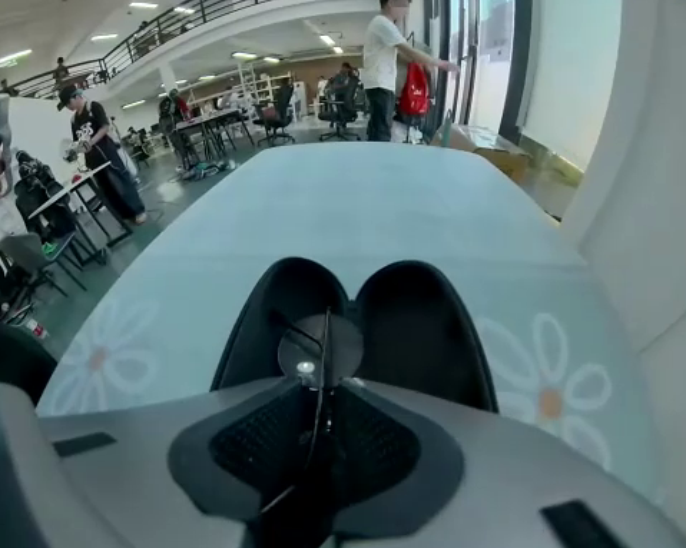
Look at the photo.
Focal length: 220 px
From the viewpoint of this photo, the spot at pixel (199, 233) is 25 cm away.
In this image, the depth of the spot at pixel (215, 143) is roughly 283 cm.
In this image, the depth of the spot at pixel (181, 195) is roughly 199 cm.
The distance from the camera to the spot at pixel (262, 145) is 329 cm.
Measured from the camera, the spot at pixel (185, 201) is 188 cm away.
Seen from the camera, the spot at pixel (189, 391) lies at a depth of 12 cm.
